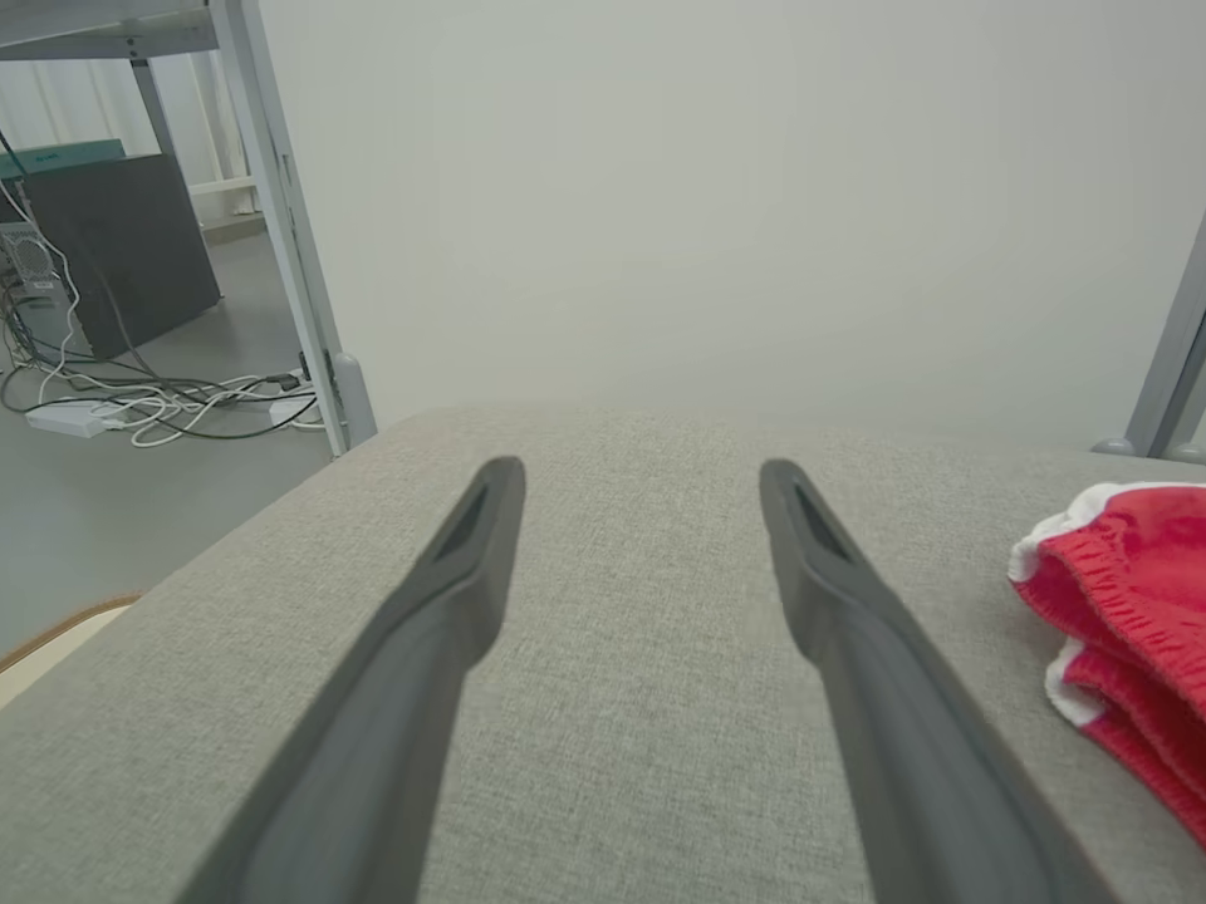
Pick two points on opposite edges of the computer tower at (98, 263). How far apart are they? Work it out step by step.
Actual size ≈ 44.4 cm
Edge pixels: (68, 169), (126, 349)
Apparent size = √((126 − 68)² + (349 − 169)²) = 189 px
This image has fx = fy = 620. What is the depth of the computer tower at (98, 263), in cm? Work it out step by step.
Distance from the camera = focal length × actual size ÷ apparent size = 620 × 44.4 ÷ 189 = 145.7 cm
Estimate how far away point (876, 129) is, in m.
0.57
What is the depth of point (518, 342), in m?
0.79
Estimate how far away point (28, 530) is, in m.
0.98
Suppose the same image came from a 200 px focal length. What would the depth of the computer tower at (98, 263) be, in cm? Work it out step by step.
Distance from the camera = focal length × actual size ÷ apparent size = 200 × 44.4 ÷ 189 = 47.0 cm
